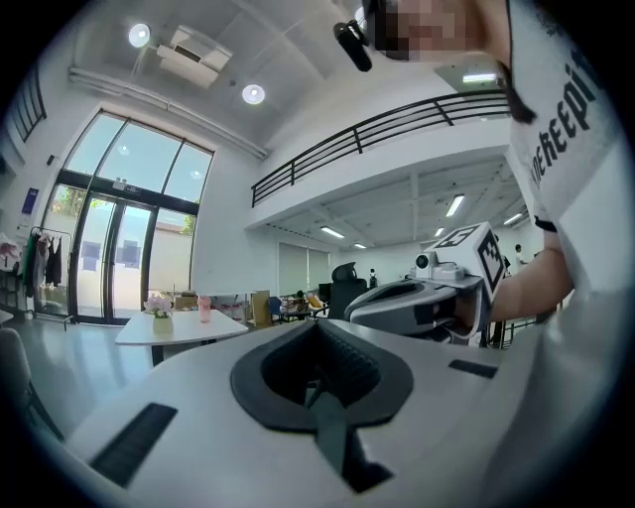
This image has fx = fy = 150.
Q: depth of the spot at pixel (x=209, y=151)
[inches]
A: Roughly 124.1 in from the viewpoint.
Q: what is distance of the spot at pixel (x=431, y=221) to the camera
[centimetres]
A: It's about 375.3 cm away.
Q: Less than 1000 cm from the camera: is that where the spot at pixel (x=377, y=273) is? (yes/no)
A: Yes.
